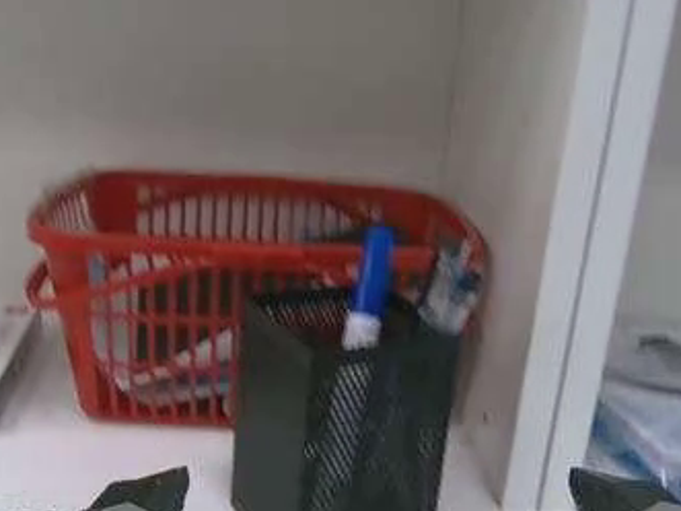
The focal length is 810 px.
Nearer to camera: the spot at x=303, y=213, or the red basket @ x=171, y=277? the red basket @ x=171, y=277
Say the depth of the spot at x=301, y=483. about 0.317 m
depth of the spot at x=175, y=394 about 0.444 m
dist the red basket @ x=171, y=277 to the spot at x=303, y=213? about 0.191 m
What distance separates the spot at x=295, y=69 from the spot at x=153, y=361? about 0.237 m
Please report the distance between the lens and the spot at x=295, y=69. about 0.561 m
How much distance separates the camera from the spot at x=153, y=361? about 0.429 m
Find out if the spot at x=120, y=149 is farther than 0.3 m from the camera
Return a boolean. true
